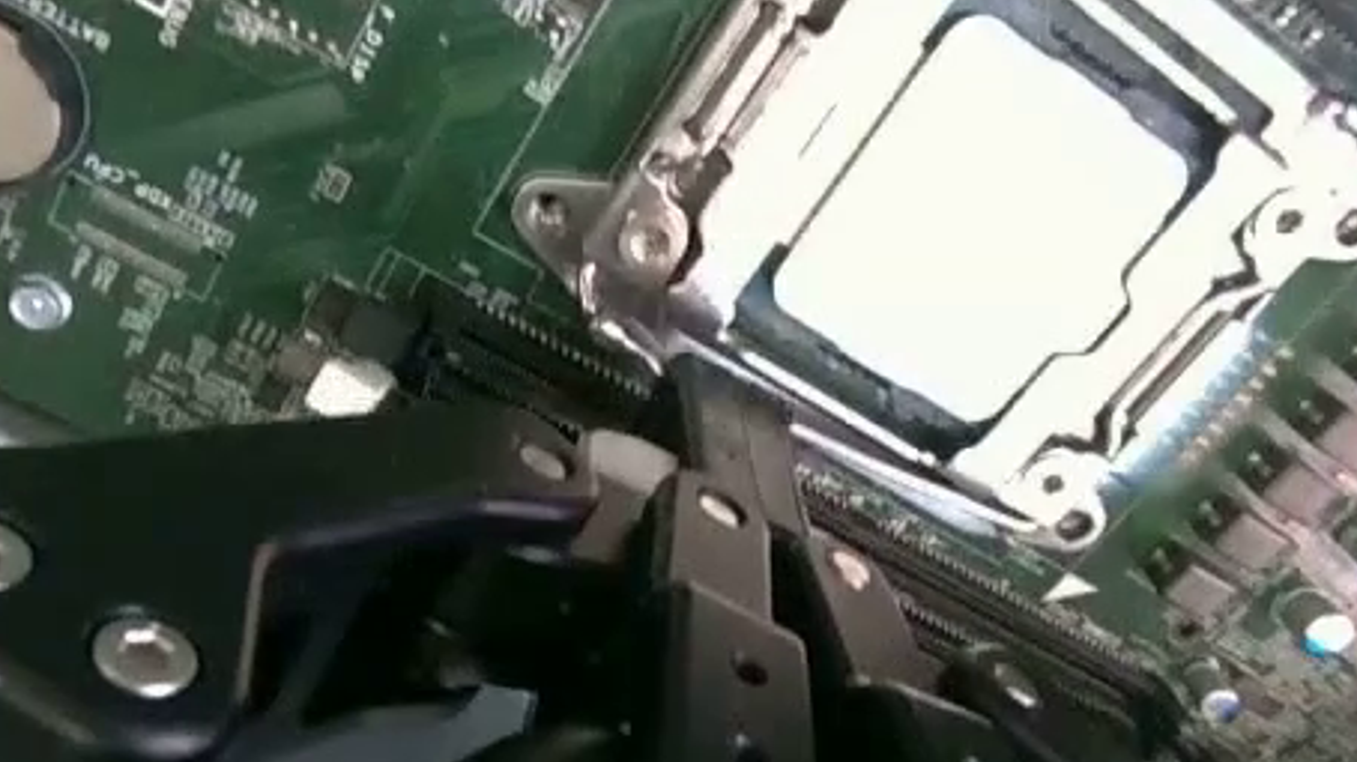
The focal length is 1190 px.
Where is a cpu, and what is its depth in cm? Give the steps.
Location: (990, 192)
Edge pixels: (885, 375), (1093, 83)
Apparent size = √((1093 - 885)² + (375 - 83)²) = 359 px
True size ≈ 4.4 cm
Distance from the camera = focal length × true size / apparent size = 1190 × 4.4 / 359 = 14.6 cm
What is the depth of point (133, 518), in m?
0.082
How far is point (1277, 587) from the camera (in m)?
0.194
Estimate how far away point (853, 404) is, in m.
0.170
